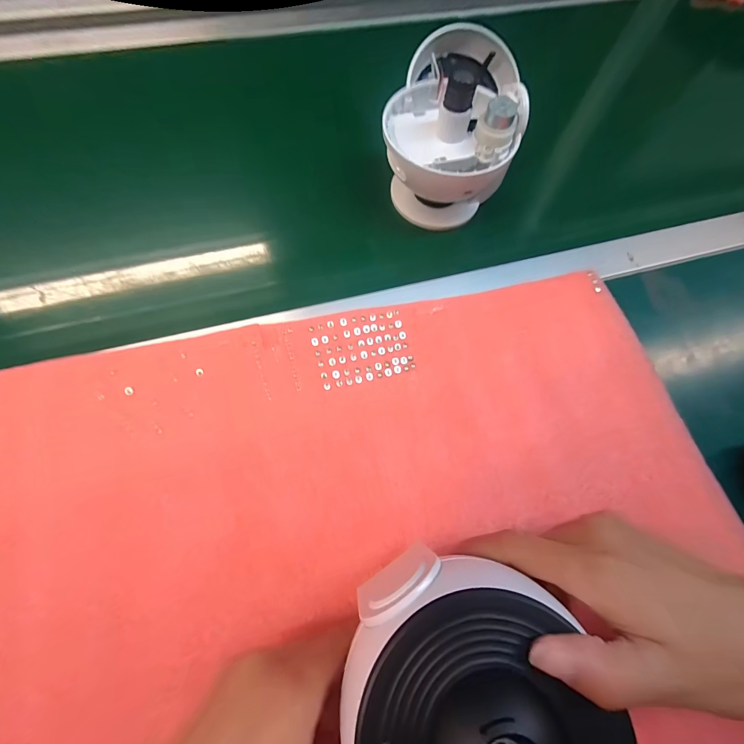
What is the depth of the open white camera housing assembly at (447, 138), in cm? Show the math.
Edge pixels: (498, 35), (405, 219)
True span ≈ 20.5 cm
Span in the image = √((498 − 405)² + (219 − 35)²) = 206 px
Focal length ≈ 350 px
Depth = focal length × true span / span in the image = 350 × 20.5 / 206 = 34.8 cm
